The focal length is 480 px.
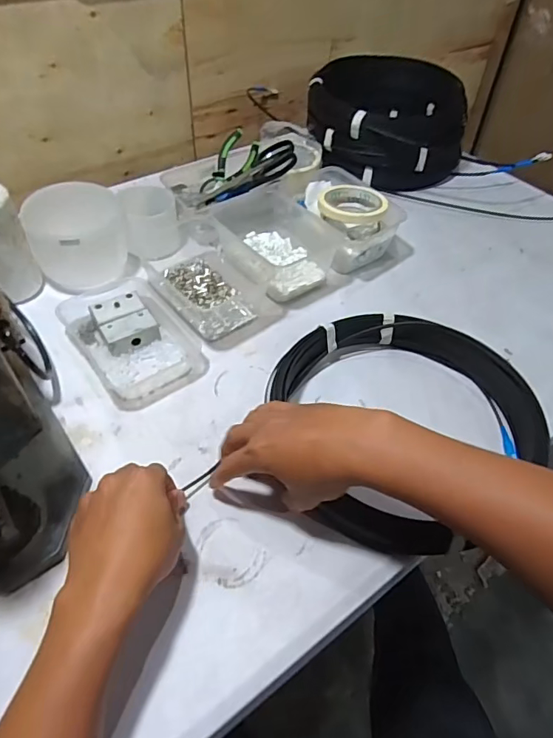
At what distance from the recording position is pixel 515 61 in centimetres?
132.3

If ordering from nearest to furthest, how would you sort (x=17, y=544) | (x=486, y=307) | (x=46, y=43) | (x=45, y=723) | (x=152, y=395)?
(x=45, y=723), (x=17, y=544), (x=152, y=395), (x=486, y=307), (x=46, y=43)

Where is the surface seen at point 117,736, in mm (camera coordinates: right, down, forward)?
(-112, 261, 343)

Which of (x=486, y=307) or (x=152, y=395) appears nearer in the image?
(x=152, y=395)

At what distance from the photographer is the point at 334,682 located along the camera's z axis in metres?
0.969

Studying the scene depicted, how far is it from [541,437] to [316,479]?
244 mm

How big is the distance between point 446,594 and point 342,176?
941 mm

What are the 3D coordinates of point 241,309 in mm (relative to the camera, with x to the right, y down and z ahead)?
(-47, -79, 642)

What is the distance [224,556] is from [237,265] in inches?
16.54

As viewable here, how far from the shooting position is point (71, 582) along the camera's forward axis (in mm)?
337

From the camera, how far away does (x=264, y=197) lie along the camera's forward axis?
71.8cm

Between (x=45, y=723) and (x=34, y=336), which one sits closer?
(x=45, y=723)

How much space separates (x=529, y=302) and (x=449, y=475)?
436 mm

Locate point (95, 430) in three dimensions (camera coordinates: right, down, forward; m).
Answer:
(-0.194, 0.065, 0.519)

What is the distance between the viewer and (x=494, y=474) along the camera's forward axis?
13.02 inches

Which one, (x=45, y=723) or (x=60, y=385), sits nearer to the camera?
(x=45, y=723)

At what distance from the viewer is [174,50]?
2.853 feet

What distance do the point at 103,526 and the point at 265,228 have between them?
21.02 inches

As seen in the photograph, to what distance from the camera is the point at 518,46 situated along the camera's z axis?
4.258 ft

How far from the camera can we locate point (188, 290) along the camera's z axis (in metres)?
0.648

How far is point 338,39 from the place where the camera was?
42.05 inches

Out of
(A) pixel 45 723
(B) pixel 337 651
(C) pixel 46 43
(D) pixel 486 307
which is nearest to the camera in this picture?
(A) pixel 45 723

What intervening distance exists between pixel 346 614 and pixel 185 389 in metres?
0.290
